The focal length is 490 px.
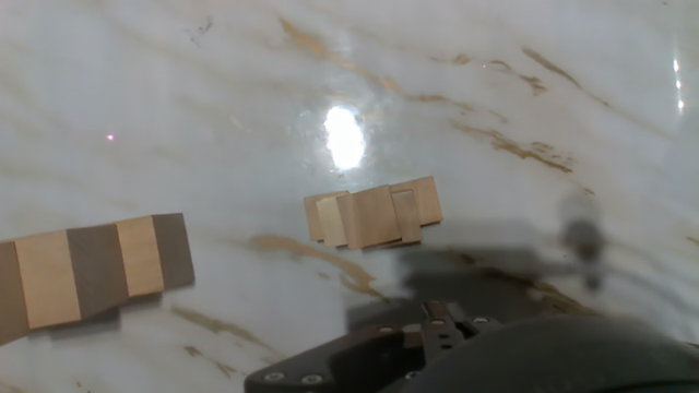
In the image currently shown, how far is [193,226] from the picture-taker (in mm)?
357

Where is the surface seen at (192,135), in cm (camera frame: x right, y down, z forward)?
(-11.8, -4.5, 35.5)

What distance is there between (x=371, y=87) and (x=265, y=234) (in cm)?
12.9

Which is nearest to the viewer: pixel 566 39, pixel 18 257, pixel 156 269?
pixel 18 257

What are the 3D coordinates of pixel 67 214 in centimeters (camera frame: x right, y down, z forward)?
(-20.9, 1.2, 35.8)

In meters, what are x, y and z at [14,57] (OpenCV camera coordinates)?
(-0.247, -0.102, 0.356)

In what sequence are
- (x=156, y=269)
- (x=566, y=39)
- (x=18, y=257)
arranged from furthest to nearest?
(x=566, y=39), (x=156, y=269), (x=18, y=257)

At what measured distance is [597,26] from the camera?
0.346m

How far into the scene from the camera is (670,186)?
0.348 metres

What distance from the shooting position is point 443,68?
0.349 metres

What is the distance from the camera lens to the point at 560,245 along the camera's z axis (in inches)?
13.78

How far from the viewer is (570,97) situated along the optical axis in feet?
1.141

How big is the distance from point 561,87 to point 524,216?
9.4cm

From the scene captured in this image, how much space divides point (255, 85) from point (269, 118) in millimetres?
25

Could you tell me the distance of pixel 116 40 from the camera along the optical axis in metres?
0.355

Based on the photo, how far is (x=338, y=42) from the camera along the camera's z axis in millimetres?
351

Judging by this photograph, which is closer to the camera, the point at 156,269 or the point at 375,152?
the point at 156,269

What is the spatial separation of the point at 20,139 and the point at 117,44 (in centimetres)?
9.9

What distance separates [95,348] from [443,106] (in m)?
0.306

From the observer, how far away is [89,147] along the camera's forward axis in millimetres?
357

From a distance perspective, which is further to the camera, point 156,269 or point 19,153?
point 19,153

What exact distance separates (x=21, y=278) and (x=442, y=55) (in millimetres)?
291
